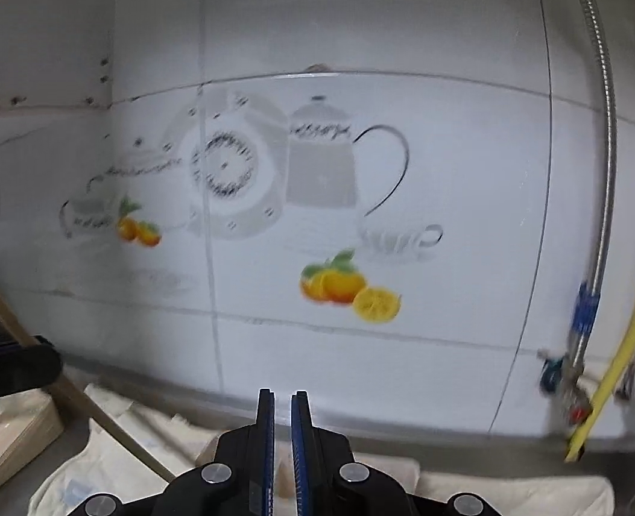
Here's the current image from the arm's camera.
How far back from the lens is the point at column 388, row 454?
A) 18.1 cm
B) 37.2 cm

B

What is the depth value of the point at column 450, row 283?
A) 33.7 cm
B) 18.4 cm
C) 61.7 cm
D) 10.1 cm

A

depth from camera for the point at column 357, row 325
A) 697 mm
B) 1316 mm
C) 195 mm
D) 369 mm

D

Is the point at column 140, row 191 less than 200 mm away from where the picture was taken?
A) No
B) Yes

A

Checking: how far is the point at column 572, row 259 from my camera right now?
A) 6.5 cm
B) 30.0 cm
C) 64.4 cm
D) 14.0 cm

B

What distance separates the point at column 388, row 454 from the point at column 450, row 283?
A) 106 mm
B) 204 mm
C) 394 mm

B

